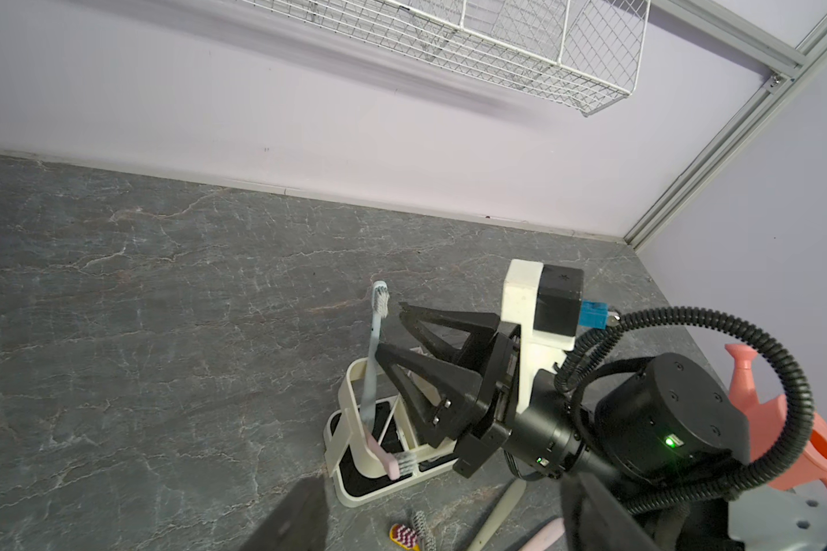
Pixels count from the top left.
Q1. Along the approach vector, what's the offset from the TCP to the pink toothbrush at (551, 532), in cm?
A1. Approximately 18.6cm.

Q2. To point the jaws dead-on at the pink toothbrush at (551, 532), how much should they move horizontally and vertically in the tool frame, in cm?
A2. 11.6cm to the right, 31.3cm down.

